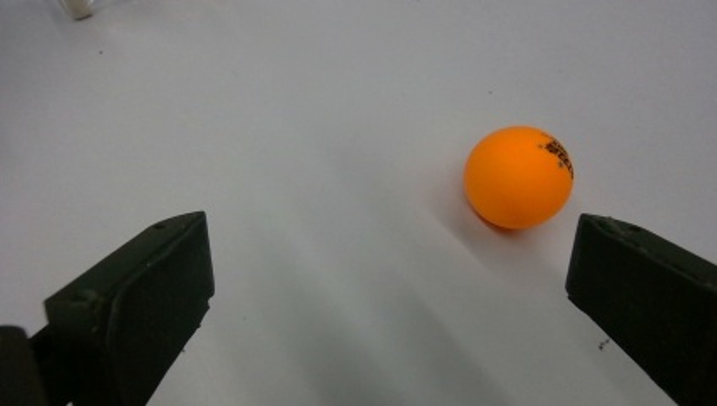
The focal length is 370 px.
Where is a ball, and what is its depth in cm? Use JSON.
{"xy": [518, 176], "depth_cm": 12.8}
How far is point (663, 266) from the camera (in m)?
0.07
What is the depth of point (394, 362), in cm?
12.7
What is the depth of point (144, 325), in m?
0.06
